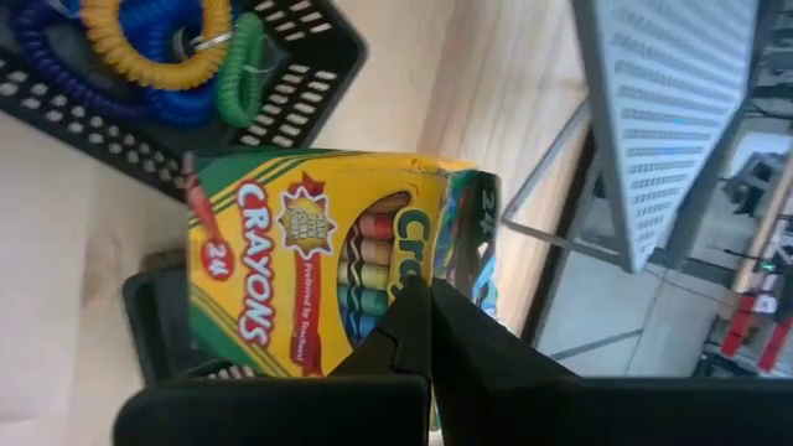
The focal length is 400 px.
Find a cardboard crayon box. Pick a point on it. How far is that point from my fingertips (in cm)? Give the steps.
Where the fingertips would meet: pixel (433, 294), depth ≈ 10.9 cm
Cardboard crayon box: pixel (317, 223), depth ≈ 11.2 cm
Forward = object depth - fingertip depth = 11.2 - 10.9 = 0.3 cm
Right of the fingertips ≈ -3.2 cm
Down from the fingertips ≈ -1.9 cm
Distance = √(forward² + right² + down²) = √(0.3² + (-3.2)² + (-1.9)²) = 3.7 cm
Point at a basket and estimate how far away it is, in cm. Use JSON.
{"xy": [320, 48], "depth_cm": 20.0}
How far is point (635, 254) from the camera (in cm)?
31.4
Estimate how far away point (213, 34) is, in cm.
16.5
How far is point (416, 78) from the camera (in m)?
0.296
